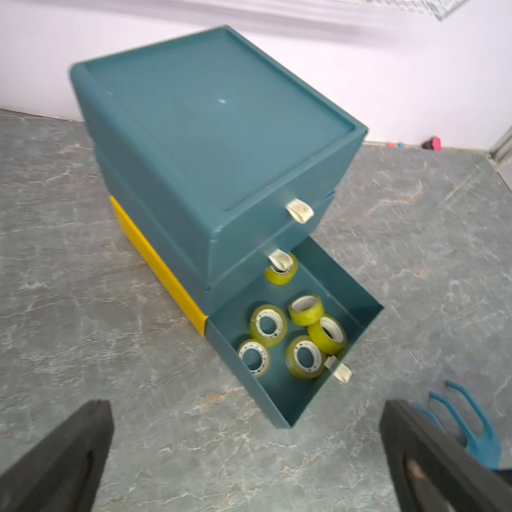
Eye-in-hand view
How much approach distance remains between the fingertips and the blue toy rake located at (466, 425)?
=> Approximately 0.155 metres
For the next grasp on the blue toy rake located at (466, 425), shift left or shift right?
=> Right
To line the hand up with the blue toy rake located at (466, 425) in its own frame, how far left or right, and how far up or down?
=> 0.268 metres to the right, 0.238 metres down
